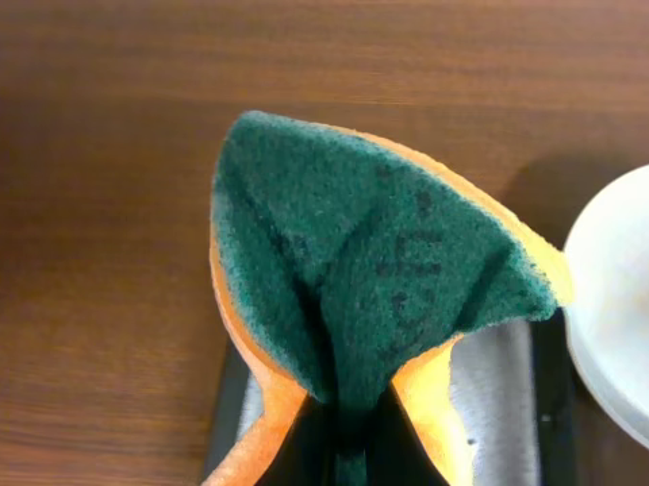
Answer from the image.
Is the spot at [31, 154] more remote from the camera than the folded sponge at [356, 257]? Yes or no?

yes

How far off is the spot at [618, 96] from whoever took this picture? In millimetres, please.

358

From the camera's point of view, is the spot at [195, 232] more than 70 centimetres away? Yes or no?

no

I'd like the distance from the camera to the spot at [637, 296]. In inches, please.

10.6

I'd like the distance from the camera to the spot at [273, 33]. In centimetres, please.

39.8

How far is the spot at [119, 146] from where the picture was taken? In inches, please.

13.9

